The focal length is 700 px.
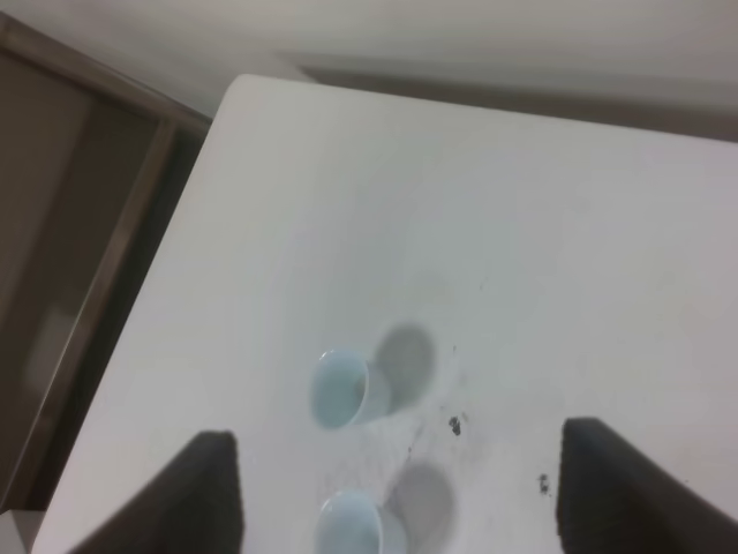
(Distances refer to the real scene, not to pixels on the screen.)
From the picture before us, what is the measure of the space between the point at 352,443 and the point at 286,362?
4.12 inches

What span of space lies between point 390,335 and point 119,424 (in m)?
0.367

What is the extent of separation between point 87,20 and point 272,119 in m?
0.406

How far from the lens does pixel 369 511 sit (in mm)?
412

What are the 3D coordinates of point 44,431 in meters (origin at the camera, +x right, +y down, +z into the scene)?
(-0.728, 0.339, 1.577)

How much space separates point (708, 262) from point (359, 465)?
253 mm

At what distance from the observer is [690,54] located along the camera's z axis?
1.444 ft

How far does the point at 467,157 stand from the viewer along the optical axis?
49.0cm

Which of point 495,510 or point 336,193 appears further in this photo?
point 336,193

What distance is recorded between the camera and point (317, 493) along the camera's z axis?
494 mm

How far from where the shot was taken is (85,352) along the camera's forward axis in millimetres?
1575

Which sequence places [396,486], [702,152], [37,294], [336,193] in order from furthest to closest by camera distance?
[37,294]
[336,193]
[396,486]
[702,152]

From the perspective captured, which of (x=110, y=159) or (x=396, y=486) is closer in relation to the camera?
(x=396, y=486)

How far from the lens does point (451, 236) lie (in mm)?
479

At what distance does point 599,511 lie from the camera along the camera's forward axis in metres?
0.102

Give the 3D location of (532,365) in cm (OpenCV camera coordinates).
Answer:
(9.2, 5.0, 40.5)

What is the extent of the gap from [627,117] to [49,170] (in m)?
1.283

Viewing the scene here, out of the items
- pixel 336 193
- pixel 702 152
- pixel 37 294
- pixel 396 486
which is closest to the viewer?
pixel 702 152

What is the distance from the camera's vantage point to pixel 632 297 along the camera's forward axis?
0.374 m

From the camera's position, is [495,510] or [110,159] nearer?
[495,510]

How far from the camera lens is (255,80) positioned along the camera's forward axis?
0.738 metres

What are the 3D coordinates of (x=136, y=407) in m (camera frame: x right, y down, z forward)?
(-0.234, 0.129, 0.702)

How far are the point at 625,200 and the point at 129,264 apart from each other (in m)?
1.312
